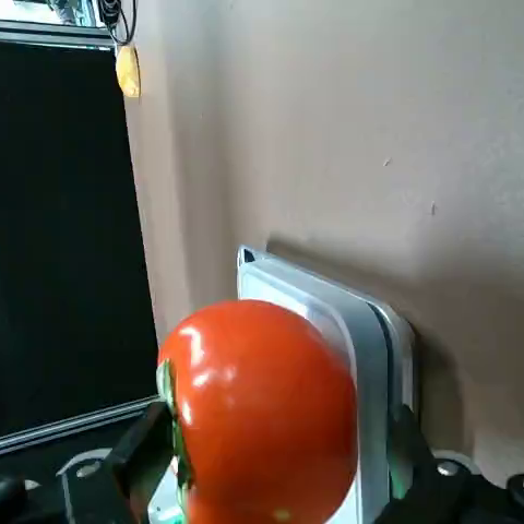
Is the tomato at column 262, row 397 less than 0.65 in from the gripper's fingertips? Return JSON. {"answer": false}
